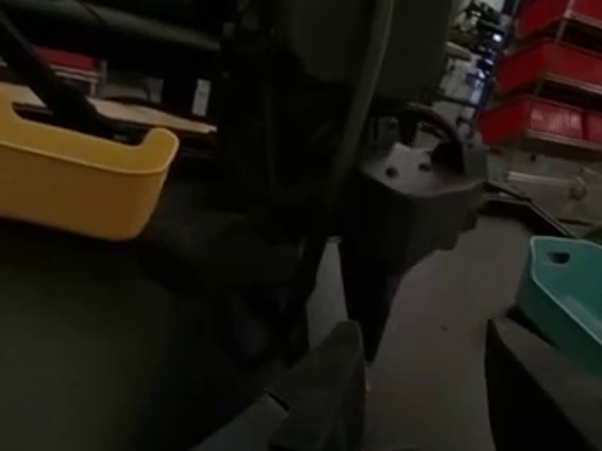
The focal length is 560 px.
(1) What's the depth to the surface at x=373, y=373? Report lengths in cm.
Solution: 34.7 cm from the camera.
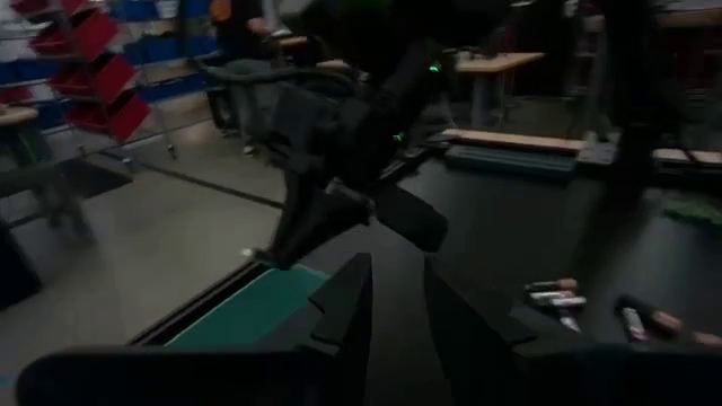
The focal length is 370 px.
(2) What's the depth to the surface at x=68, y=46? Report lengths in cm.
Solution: 299.9 cm from the camera.
